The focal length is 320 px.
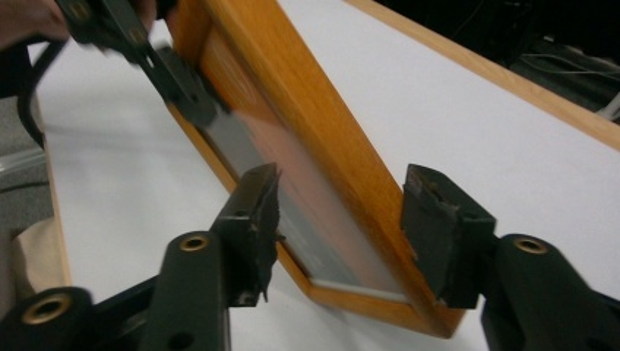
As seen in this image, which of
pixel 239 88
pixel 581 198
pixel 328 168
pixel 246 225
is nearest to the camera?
pixel 246 225

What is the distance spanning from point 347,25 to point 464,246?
0.537m

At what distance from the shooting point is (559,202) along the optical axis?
11.37 inches

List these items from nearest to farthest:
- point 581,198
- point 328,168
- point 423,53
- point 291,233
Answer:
point 328,168, point 291,233, point 581,198, point 423,53

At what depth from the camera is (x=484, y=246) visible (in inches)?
2.80

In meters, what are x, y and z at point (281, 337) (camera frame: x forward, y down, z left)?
(0.208, 0.106, 0.018)

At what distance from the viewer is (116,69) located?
1.388 ft

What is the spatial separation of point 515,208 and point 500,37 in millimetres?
1654

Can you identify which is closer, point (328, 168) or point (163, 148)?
point (328, 168)

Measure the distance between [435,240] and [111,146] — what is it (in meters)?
0.341

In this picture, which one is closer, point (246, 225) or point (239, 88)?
point (246, 225)

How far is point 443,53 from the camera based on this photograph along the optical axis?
1.654ft

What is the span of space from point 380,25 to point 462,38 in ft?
3.814

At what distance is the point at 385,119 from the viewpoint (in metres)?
0.365

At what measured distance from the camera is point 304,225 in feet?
0.592

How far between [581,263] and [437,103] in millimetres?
218

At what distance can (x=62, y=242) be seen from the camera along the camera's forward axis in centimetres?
25.2

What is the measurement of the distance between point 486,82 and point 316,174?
39.9 centimetres

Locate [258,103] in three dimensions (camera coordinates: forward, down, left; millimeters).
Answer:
(143, -32, 23)

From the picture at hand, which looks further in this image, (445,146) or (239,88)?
(445,146)

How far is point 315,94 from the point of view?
0.341ft

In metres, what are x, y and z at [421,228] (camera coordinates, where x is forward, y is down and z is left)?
(0.089, 0.015, -0.031)

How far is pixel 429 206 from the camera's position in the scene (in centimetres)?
8.4
